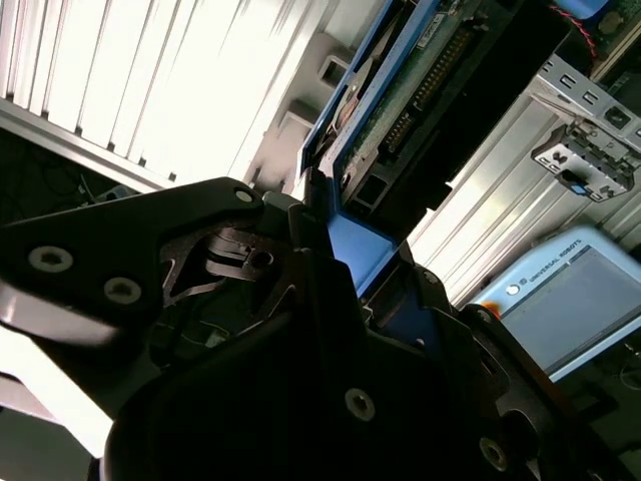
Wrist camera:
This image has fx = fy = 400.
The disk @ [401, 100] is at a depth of 128 millimetres.
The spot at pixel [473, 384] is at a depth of 85 millimetres.
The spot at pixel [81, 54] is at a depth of 426 millimetres.
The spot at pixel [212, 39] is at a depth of 415 millimetres.
